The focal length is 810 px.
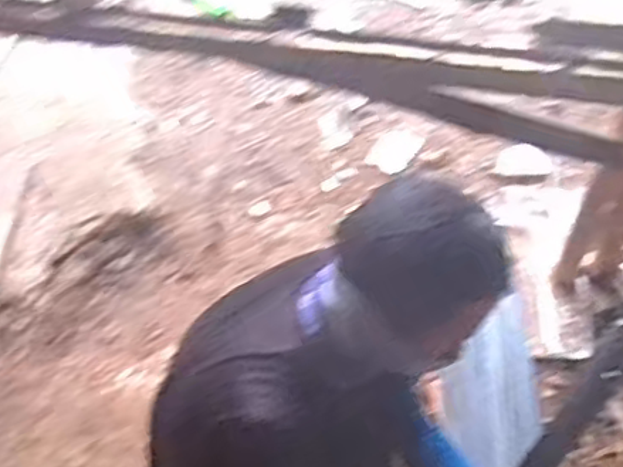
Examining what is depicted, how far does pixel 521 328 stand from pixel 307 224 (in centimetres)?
61.5

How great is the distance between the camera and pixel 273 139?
2327 mm

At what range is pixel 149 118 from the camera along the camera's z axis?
2329 mm

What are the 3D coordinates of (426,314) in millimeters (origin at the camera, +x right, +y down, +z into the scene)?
(154, 108, 1069)

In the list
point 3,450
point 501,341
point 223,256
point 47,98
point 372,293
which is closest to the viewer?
point 372,293

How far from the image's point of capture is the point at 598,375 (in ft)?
5.838

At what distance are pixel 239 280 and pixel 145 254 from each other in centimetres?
23.6

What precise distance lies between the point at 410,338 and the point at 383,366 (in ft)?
0.183

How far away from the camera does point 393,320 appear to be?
1.071 meters

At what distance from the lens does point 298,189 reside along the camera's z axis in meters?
2.205

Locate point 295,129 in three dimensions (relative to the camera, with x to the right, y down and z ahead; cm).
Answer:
(-3.9, -29.3, 237.8)

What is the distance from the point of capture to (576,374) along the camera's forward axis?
1796mm

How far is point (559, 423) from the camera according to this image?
1725 millimetres

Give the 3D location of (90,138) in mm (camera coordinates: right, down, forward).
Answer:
(-569, -243, 2222)

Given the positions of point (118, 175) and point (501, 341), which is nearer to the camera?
point (501, 341)

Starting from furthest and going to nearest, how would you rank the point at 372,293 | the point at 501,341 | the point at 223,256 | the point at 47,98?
the point at 47,98, the point at 223,256, the point at 501,341, the point at 372,293

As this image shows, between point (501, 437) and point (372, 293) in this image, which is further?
point (501, 437)

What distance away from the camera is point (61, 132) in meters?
2.210

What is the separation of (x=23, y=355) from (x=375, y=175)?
1.029 meters

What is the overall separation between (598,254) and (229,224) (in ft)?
3.000

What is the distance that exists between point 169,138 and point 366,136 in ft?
1.809

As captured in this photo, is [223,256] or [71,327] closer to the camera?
[71,327]

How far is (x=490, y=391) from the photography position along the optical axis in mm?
1742
